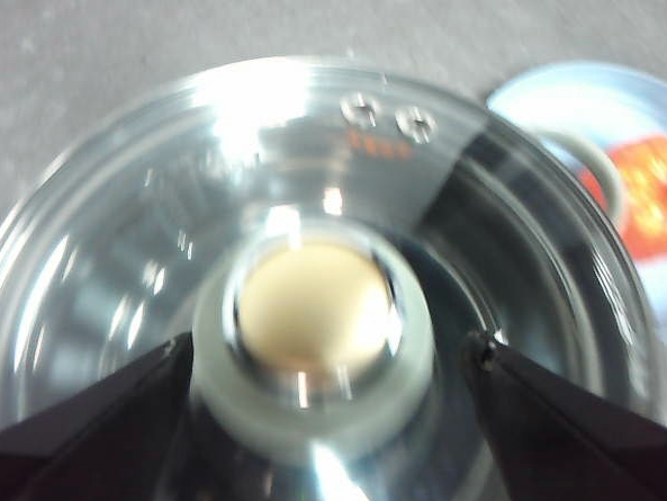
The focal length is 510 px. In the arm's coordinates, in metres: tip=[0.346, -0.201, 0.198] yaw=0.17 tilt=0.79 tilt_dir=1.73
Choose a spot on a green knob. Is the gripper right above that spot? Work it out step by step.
Green knob: pixel (316, 322)
Spot straight below the gripper: (330, 347)
Gap right in the picture ≈ -0.003 m
Gap up in the picture ≈ 0.004 m
Picture right, in the arm's axes = (cos(yaw), sin(yaw)) = (cos(0.17), sin(0.17)) = (0.986, 0.169)
Picture up, in the arm's axes = (-sin(yaw), cos(yaw)) = (-0.169, 0.986)
Move = gap right × picture right + gap up × picture up = -0.003 × (0.986, 0.169) + 0.004 × (-0.169, 0.986) = (-0.004, 0.003) m
Target = tip + move = (0.346, -0.201) + (-0.004, 0.003) = (0.342, -0.198) m
Distance to move = √((-0.004)² + 0.003²) = 0.005 m
Lined up (within 0.02 m)? 0.005 < 0.02, so yes
